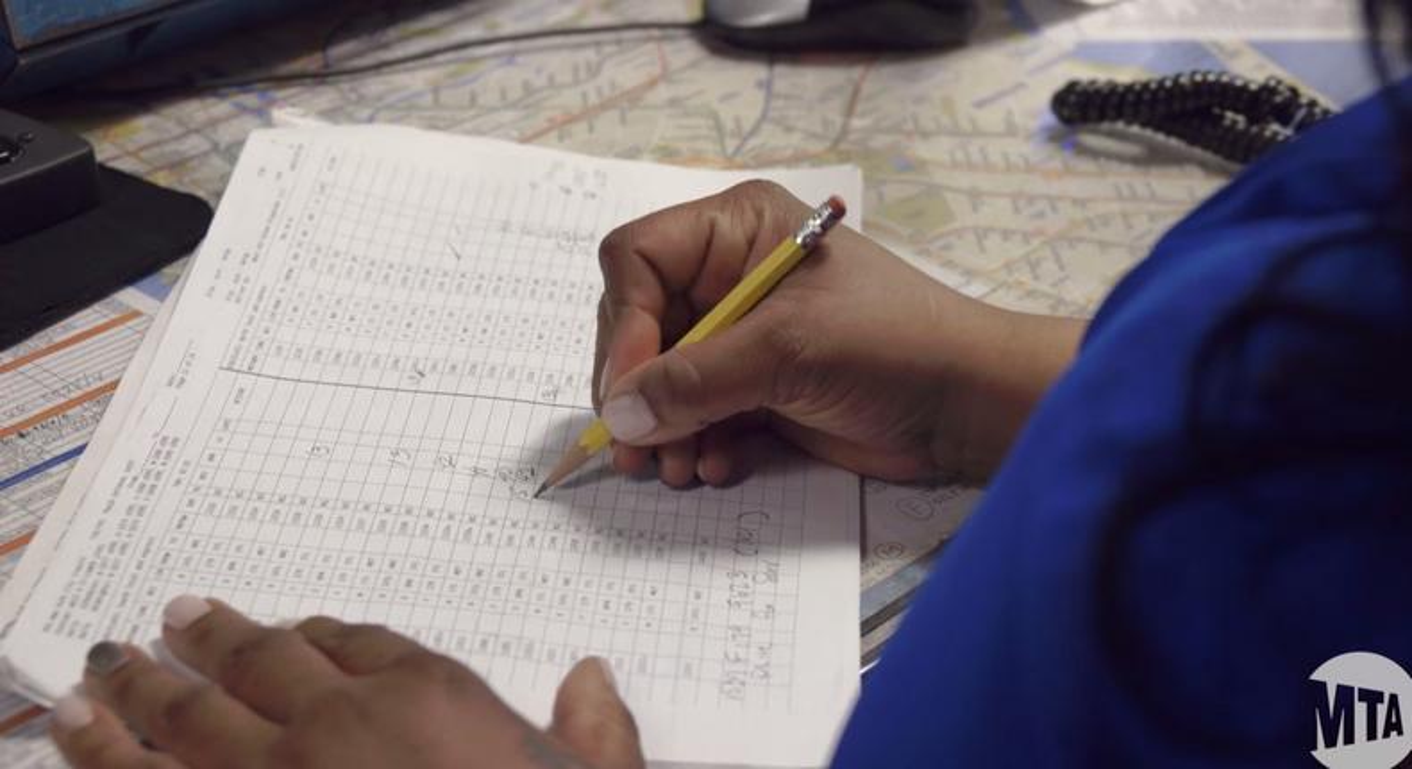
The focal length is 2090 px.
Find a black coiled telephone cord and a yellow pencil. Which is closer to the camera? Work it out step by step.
Black coiled telephone cord: pixel (1198, 111), depth: about 96.4 cm
Yellow pencil: pixel (721, 317), depth: about 73.7 cm
Compare the depths: 73.7 < 96.4
Closer: yellow pencil
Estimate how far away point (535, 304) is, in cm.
81.6
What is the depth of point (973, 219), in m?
0.91
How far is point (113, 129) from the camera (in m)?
0.91
